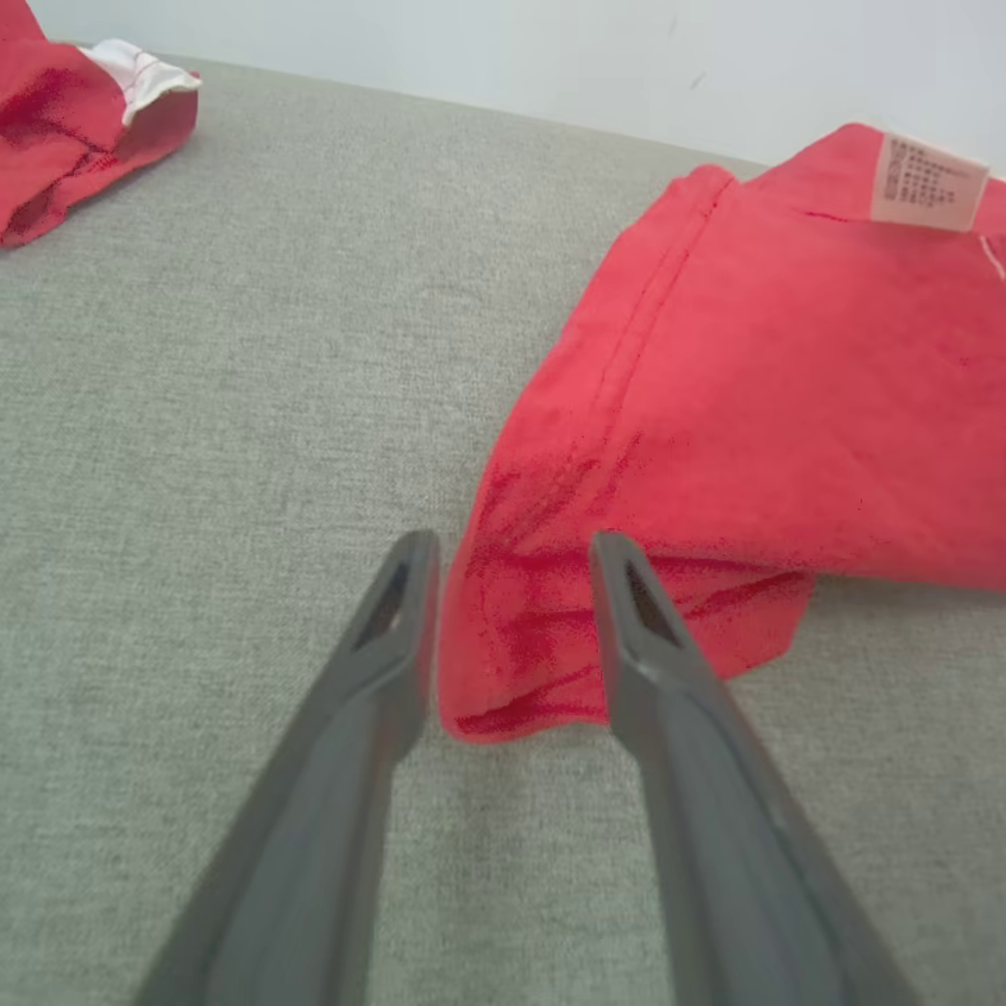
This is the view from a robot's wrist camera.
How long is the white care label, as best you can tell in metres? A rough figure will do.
0.03 m
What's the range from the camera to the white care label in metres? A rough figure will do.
0.17 m
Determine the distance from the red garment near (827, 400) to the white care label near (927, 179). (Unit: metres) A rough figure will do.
0.07 m
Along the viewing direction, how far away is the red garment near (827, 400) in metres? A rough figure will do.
0.16 m
